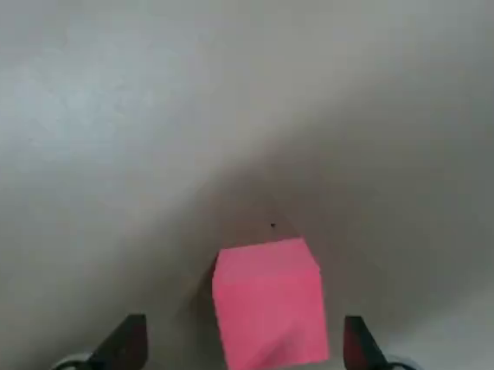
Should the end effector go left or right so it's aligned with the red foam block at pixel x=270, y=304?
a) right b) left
a
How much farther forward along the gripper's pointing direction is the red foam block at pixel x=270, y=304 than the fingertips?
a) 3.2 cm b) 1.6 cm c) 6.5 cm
a
